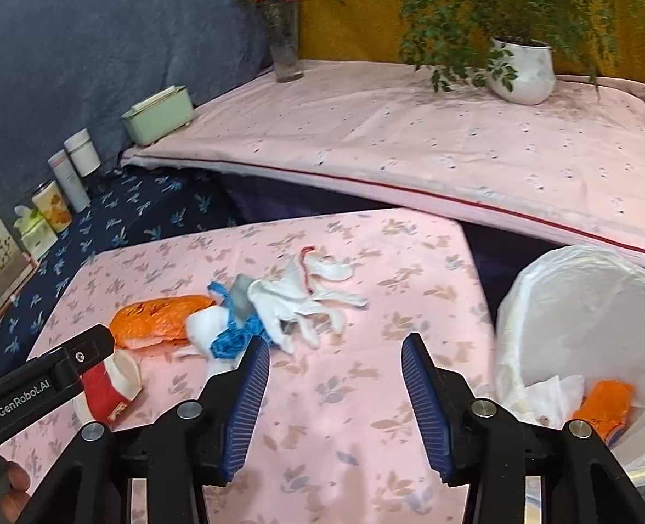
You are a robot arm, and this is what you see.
What depth would a depth sensor at the camera report for the surface at (474, 449)? No need to be exact. Don't use digits.
Answer:
three inches
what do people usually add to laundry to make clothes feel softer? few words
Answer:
fabric softener
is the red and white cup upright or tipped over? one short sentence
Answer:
The cup is tipped over on its side.
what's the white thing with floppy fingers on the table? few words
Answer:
a white glove
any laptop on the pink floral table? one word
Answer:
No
